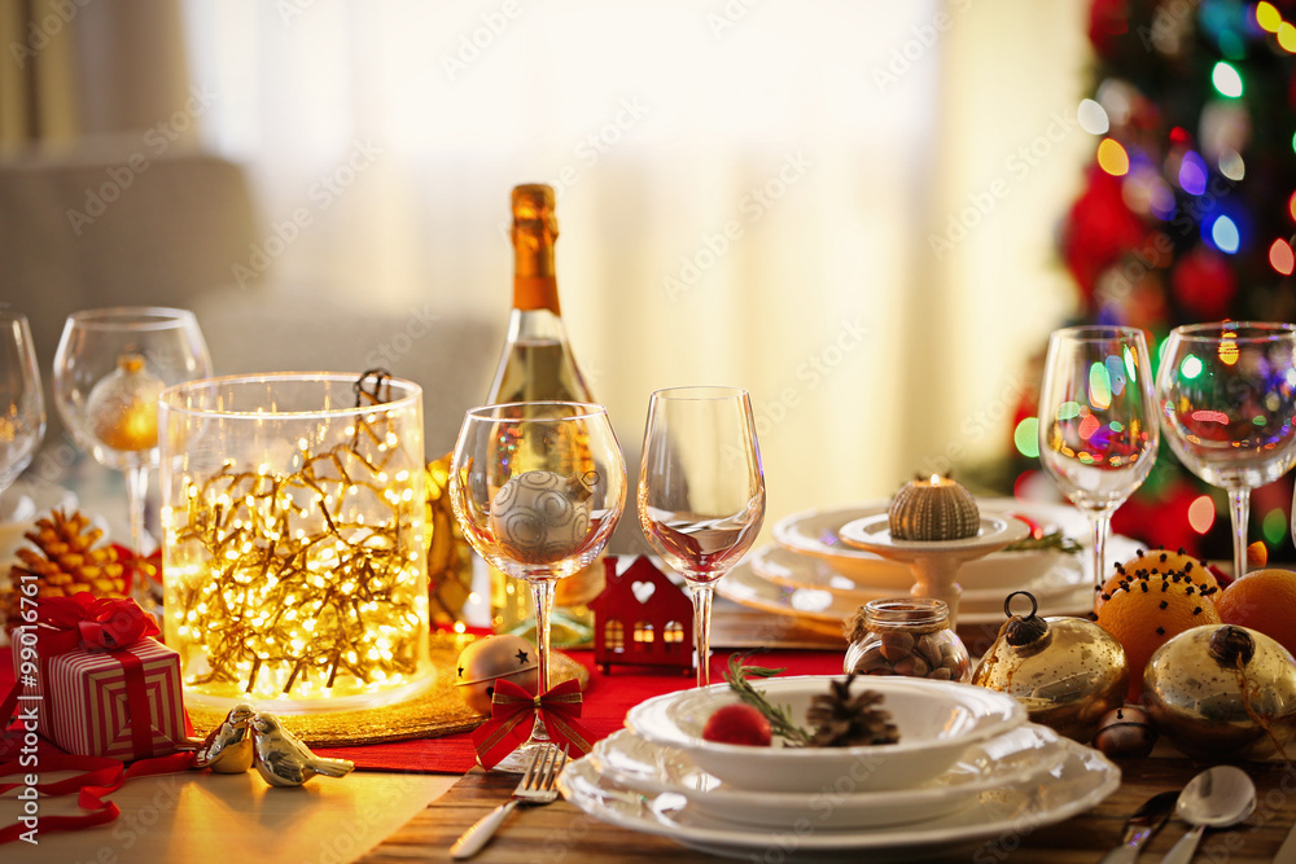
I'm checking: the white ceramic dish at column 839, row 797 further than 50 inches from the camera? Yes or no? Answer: no
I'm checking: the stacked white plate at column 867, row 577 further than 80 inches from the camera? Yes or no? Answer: no
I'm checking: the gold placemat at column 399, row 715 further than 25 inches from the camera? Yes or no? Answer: yes
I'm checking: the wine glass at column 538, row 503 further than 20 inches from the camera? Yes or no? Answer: yes
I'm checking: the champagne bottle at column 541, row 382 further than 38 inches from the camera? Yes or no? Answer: yes
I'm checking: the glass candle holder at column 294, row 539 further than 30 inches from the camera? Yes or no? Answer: yes
